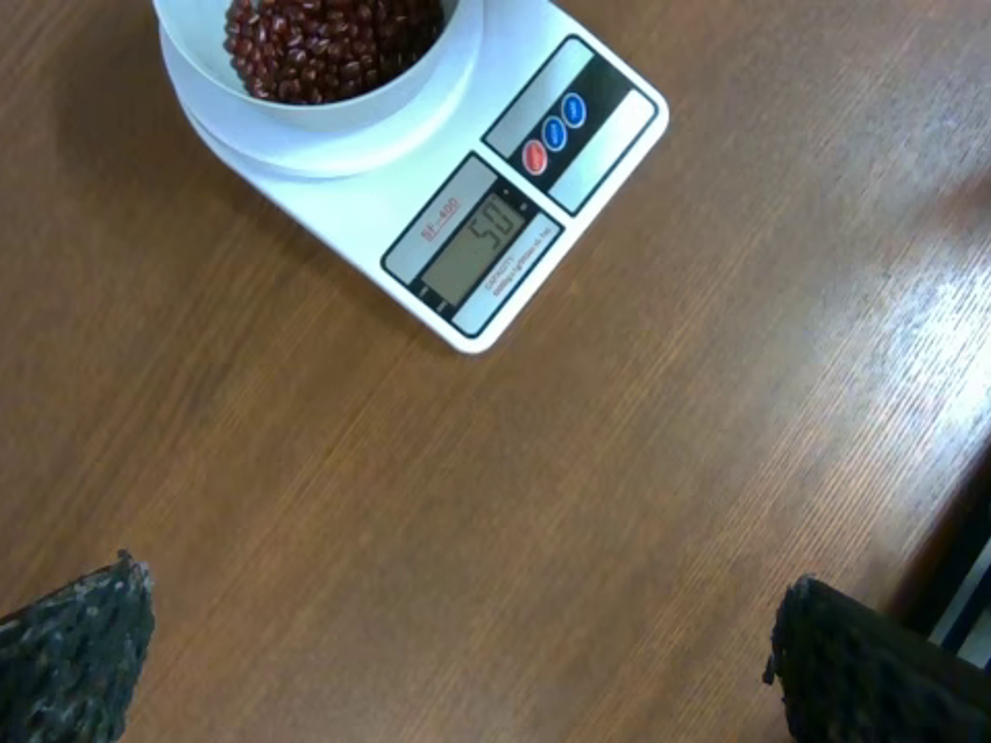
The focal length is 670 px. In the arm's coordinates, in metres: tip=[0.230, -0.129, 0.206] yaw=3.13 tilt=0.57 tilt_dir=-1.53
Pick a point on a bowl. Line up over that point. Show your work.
Bowl: pixel (333, 114)
Where the gripper would land: (487, 501)
Error right in the picture ≈ -0.058 m
Error up in the picture ≈ 0.146 m
Picture right, in the arm's axes = (cos(yaw), sin(yaw)) = (cos(3.13), sin(3.13)) = (-1.000, 0.012)
Picture up, in the arm's axes = (-sin(yaw), cos(yaw)) = (-0.012, -1.000)
Move = error right * picture right + error up * picture up = -0.058 * (-1.000, 0.012) + 0.146 * (-0.012, -1.000) = (0.056, -0.147) m
Target = tip + move = (0.230, -0.129) + (0.056, -0.147) = (0.286, -0.276) m
Distance to move = sqrt(0.056^2 + (-0.147)^2) = 0.157 m
Lined up to begin with (within 0.02 m)? 0.157 >= 0.02, so no
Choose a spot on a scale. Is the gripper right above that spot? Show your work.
Scale: pixel (453, 195)
Where the gripper would land: (487, 501)
Error right in the picture ≈ -0.017 m
Error up in the picture ≈ 0.137 m
Picture right, in the arm's axes = (cos(yaw), sin(yaw)) = (cos(3.13), sin(3.13)) = (-1.000, 0.012)
Picture up, in the arm's axes = (-sin(yaw), cos(yaw)) = (-0.012, -1.000)
Move = error right * picture right + error up * picture up = -0.017 * (-1.000, 0.012) + 0.137 * (-0.012, -1.000) = (0.015, -0.137) m
Target = tip + move = (0.230, -0.129) + (0.015, -0.137) = (0.245, -0.266) m
Distance to move = sqrt(0.015^2 + (-0.137)^2) = 0.138 m
Lined up (within 0.02 m)? 0.138 >= 0.02, so no
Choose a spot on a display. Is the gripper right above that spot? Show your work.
Display: pixel (494, 225)
Where the gripper would land: (487, 501)
Error right in the picture ≈ 0.003 m
Error up in the picture ≈ 0.124 m
Picture right, in the arm's axes = (cos(yaw), sin(yaw)) = (cos(3.13), sin(3.13)) = (-1.000, 0.012)
Picture up, in the arm's axes = (-sin(yaw), cos(yaw)) = (-0.012, -1.000)
Move = error right * picture right + error up * picture up = 0.003 * (-1.000, 0.012) + 0.124 * (-0.012, -1.000) = (-0.004, -0.124) m
Target = tip + move = (0.230, -0.129) + (-0.004, -0.124) = (0.226, -0.253) m
Distance to move = sqrt((-0.004)^2 + (-0.124)^2) = 0.124 m
Lined up (within 0.02 m)? 0.124 >= 0.02, so no
